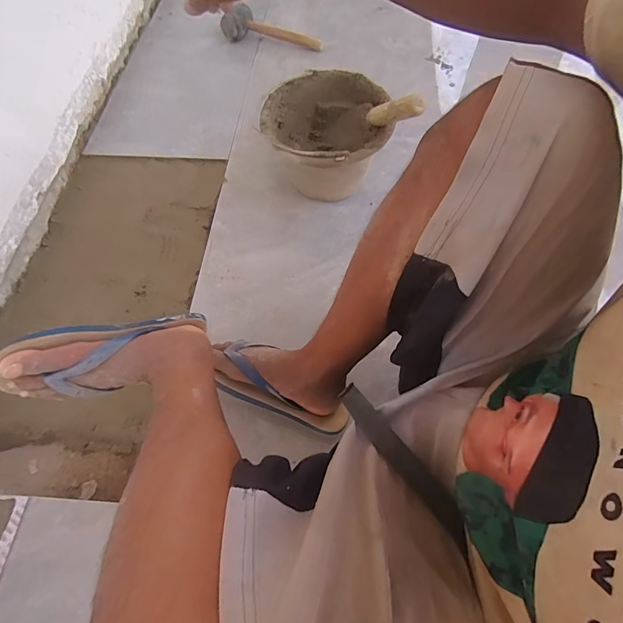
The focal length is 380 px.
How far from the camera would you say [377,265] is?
0.395m

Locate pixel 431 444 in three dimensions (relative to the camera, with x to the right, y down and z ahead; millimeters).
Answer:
(122, 133, 390)

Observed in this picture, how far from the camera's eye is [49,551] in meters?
0.562

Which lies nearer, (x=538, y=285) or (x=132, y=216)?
(x=538, y=285)

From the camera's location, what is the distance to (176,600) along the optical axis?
218mm

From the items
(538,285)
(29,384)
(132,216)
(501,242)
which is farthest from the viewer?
(132,216)

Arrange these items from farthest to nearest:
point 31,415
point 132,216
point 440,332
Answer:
point 132,216
point 31,415
point 440,332

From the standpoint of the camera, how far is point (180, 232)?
822 mm

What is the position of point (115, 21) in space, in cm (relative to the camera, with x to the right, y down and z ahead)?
(-51.9, -77.3, 100.9)

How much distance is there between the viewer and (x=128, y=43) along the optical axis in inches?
43.12

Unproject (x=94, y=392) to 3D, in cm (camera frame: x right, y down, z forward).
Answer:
(-27.0, 10.0, 48.9)

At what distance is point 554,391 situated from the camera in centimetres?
30.6

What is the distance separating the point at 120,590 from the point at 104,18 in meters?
1.220

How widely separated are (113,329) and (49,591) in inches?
14.80

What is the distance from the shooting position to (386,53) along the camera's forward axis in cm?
104.6

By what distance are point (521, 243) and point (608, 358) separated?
0.318 feet

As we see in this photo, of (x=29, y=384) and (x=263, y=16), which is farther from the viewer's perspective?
(x=263, y=16)

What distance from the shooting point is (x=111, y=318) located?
2.439ft

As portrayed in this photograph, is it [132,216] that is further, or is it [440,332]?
[132,216]

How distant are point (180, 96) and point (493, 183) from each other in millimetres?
1033

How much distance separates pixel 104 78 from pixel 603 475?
4.118ft

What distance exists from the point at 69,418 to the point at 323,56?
1.097 metres

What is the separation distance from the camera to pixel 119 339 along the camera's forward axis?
481 mm
